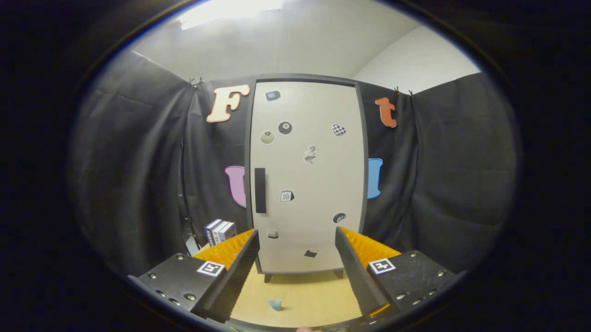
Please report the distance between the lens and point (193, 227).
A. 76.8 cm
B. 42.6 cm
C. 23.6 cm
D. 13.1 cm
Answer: A
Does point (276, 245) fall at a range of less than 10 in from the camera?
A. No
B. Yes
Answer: A
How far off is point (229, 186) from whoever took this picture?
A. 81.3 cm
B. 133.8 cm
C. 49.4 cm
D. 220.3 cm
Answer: A
